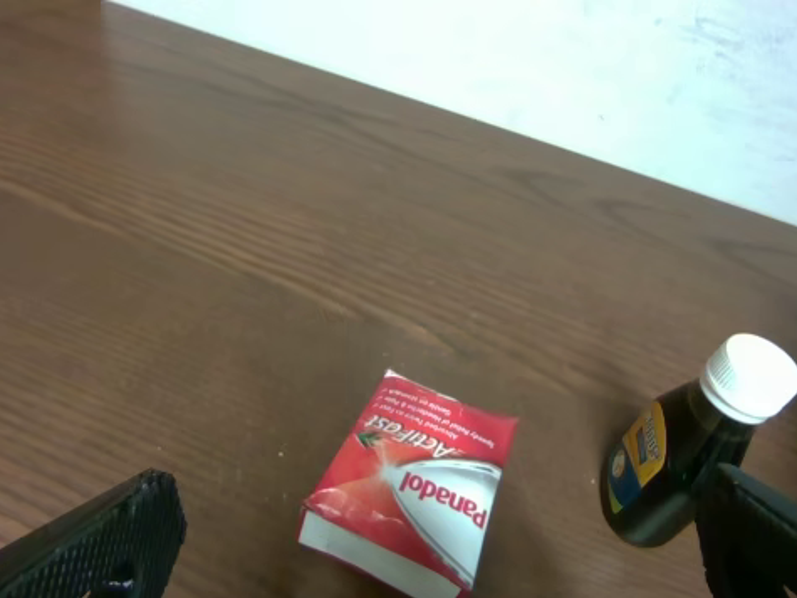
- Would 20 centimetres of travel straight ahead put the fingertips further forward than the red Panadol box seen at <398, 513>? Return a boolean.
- True
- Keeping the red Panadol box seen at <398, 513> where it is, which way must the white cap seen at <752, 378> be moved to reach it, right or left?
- Left
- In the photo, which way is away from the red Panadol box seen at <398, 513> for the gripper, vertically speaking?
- Up
